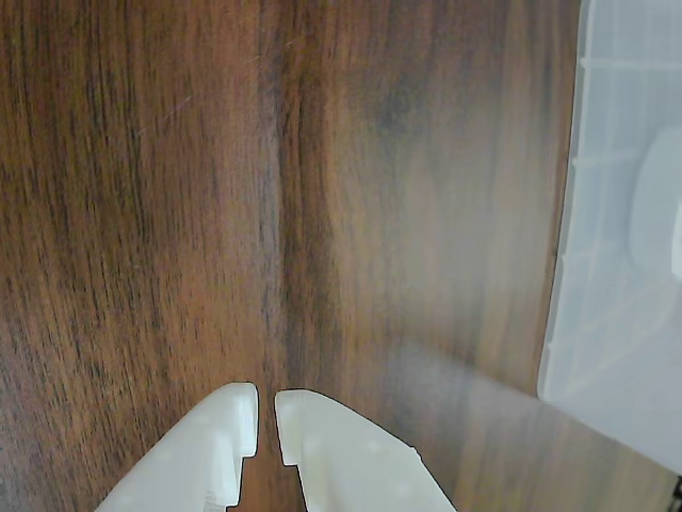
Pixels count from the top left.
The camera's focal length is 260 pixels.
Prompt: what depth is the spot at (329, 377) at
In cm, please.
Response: Maybe 17.8 cm.

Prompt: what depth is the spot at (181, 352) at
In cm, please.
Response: Maybe 14.1 cm.

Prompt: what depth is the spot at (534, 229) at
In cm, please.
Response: Maybe 21.4 cm.

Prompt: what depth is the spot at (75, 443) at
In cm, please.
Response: Maybe 13.5 cm.

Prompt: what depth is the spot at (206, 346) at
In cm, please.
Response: Maybe 14.5 cm.

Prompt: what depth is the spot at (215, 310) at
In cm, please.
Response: Maybe 14.3 cm.

